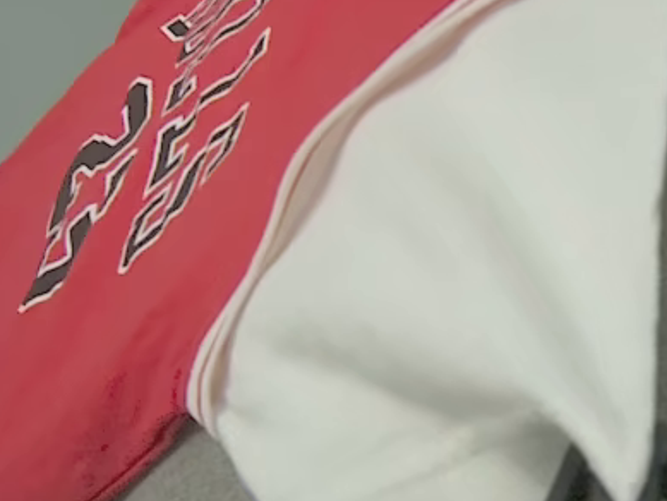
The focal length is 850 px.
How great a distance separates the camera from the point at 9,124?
1.016 metres

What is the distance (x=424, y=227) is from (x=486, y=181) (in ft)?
0.045

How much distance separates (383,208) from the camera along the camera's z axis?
156 millimetres

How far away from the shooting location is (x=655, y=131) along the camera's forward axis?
11.8 centimetres

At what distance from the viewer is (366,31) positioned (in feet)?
0.706

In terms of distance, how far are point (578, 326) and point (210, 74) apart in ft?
0.714

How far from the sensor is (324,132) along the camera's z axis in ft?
0.586

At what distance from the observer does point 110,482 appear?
244mm

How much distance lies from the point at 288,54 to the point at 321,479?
14.3 centimetres

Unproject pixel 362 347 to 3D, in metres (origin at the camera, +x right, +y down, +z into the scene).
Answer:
(0.005, 0.016, 0.146)

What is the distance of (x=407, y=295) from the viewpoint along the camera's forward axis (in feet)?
0.459

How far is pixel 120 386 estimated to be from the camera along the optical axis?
0.797 ft

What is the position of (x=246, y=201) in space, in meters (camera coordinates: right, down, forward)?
(-0.020, -0.012, 0.233)

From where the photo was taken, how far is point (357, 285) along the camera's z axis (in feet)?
0.495

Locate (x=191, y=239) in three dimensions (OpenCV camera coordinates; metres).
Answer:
(-0.036, -0.002, 0.250)

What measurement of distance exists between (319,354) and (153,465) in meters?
0.105

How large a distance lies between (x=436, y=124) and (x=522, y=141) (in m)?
0.022
